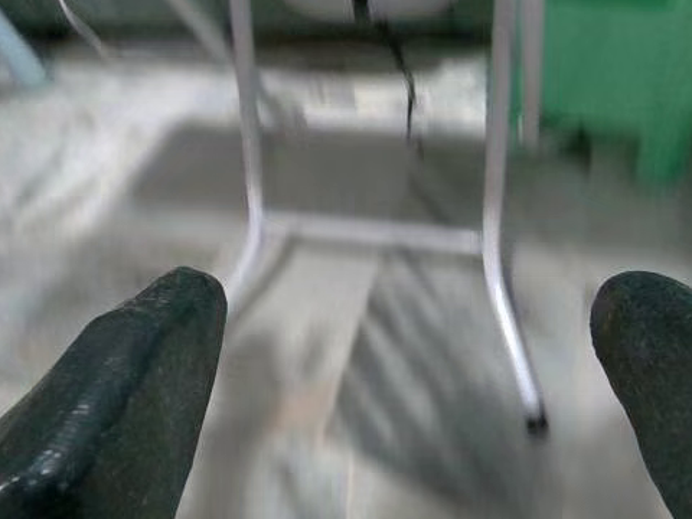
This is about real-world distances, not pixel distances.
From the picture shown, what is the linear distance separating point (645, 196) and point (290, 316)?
0.613 m

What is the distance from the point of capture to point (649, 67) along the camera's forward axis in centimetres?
83.6

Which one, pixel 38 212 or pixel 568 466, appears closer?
pixel 568 466

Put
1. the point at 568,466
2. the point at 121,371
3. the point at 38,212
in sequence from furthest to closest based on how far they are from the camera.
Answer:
1. the point at 38,212
2. the point at 568,466
3. the point at 121,371

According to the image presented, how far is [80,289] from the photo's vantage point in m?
1.062

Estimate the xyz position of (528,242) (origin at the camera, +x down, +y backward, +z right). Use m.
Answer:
(-0.028, -0.936, 0.293)

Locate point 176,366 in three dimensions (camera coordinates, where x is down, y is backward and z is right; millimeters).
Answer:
(14, -78, -22)

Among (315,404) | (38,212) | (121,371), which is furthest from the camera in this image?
(38,212)

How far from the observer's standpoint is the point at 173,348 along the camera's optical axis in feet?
0.253

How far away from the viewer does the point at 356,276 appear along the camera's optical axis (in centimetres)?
96.6

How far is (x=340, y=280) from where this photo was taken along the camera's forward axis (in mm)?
966

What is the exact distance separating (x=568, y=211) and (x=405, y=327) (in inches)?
13.44

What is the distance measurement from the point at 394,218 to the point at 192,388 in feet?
3.112

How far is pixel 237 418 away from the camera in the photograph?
852 mm

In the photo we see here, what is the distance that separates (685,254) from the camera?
86.6 cm

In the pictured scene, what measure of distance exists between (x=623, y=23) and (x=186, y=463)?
3.020 feet

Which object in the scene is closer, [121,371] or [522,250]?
[121,371]

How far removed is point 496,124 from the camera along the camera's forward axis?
0.723 meters

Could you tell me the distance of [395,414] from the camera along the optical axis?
0.811 m

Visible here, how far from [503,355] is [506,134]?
1.021 feet

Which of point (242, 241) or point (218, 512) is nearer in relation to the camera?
point (218, 512)

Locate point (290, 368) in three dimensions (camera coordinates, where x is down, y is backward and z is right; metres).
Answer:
(0.161, -0.884, -0.083)

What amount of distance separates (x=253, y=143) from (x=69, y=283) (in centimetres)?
48.2
